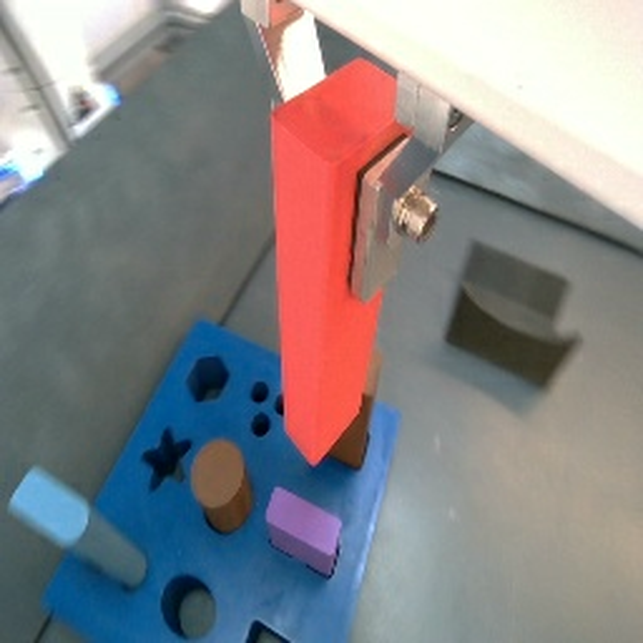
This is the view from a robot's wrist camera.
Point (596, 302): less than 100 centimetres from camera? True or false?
True
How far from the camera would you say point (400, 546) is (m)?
0.367 metres
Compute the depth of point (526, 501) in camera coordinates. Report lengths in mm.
384 millimetres
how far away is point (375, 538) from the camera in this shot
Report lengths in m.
0.370 metres
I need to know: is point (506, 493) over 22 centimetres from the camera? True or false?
True
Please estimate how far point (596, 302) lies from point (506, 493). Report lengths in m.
0.248 metres
